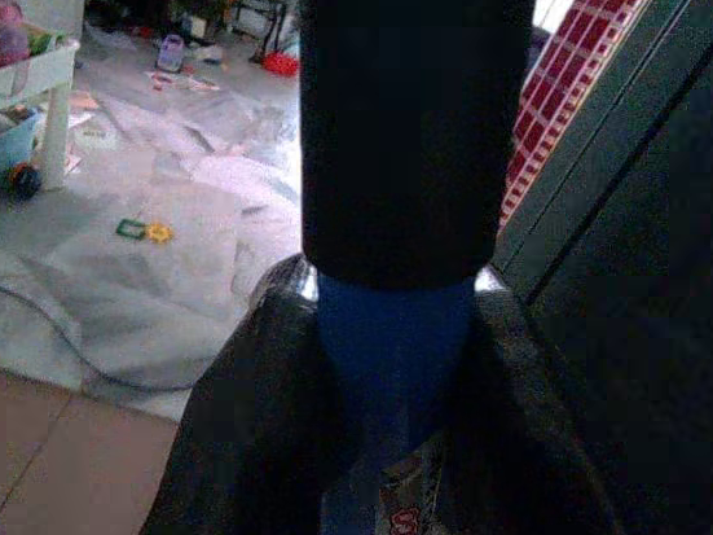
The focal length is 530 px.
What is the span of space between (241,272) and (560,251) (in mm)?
929

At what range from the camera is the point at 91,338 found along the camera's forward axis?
111.7 cm

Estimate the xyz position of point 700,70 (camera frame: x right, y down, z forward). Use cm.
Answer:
(43.2, -24.8, 67.0)

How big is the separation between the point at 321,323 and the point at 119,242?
147.3 centimetres

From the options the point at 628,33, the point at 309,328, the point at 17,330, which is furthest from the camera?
the point at 17,330

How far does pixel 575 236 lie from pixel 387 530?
2.619 ft

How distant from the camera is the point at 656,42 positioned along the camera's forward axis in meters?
0.66

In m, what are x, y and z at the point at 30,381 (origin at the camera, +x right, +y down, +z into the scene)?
(-0.618, 0.215, 0.986)

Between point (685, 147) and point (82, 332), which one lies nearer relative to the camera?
point (685, 147)

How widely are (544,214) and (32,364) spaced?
3.207 ft

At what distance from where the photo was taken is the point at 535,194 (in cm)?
79.5

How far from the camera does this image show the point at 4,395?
945 mm

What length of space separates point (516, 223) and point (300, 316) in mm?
798

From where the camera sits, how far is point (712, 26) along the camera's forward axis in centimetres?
64.5

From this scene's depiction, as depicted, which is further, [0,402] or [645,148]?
[0,402]

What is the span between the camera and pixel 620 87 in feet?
2.28

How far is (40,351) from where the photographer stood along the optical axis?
1.04 meters

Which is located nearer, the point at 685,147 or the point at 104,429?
the point at 685,147

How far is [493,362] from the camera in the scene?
0.07m

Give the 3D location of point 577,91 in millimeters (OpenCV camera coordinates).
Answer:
(316, -252, 755)

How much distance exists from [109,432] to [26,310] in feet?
1.17

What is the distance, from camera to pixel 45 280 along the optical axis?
1194mm

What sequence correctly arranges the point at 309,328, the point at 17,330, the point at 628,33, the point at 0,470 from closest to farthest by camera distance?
the point at 309,328 → the point at 628,33 → the point at 0,470 → the point at 17,330
